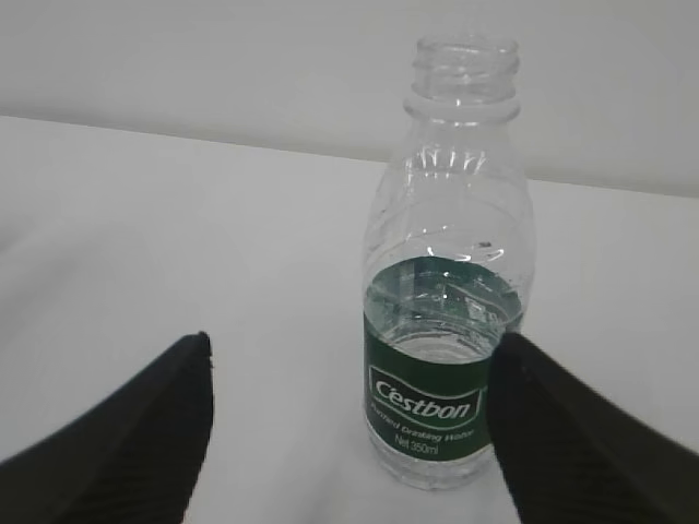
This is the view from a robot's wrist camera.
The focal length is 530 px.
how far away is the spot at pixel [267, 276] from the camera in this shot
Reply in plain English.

About 0.35 m from the camera.

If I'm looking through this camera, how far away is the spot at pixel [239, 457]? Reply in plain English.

Depth: 0.24 m.

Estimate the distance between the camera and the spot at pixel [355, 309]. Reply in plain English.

I'd say 0.32 m.

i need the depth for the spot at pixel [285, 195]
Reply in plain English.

I'd estimate 0.43 m.

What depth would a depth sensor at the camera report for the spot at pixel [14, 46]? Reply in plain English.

0.56 m, roughly.

